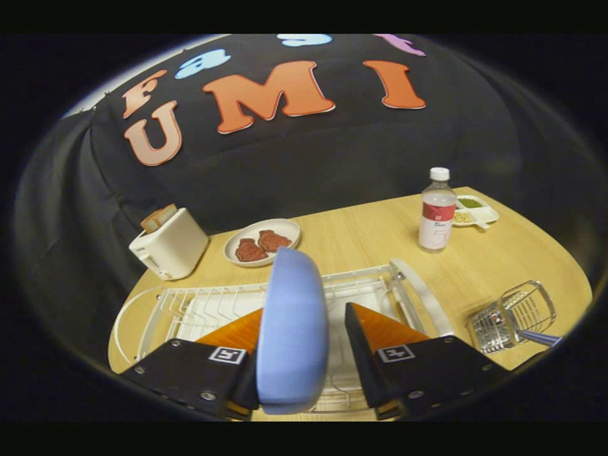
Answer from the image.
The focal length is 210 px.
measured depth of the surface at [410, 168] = 569 millimeters.
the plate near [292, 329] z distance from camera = 95 millimeters.
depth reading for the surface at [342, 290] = 308 millimeters.
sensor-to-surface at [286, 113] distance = 488 millimeters.
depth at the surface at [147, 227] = 420 millimeters.
